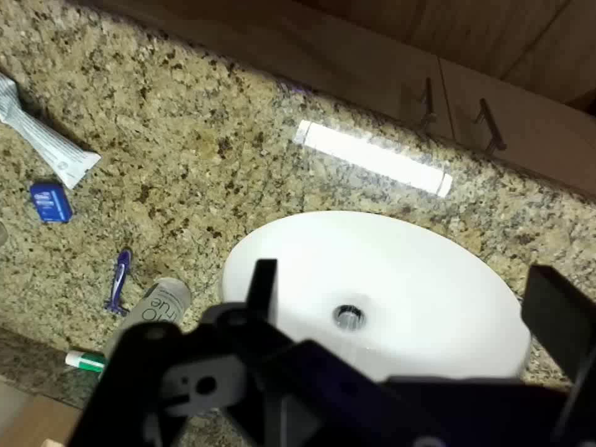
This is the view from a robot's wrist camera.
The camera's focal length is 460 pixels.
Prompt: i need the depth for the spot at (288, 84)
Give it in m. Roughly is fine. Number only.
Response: 0.47

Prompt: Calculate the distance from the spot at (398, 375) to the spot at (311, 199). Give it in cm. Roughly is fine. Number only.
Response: 32

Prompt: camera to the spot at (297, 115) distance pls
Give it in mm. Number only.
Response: 484

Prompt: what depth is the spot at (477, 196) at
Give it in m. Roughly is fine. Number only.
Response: 0.48

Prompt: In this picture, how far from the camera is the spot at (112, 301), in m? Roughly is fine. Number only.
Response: 0.67

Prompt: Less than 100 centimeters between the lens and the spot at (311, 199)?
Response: yes

